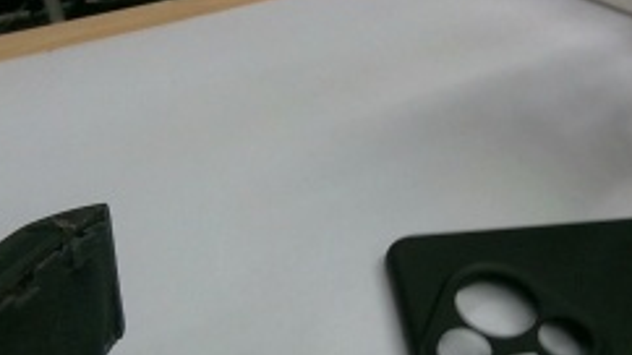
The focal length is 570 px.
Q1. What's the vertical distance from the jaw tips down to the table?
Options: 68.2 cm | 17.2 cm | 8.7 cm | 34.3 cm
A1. 8.7 cm

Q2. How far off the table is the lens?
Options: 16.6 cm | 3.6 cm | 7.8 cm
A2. 16.6 cm

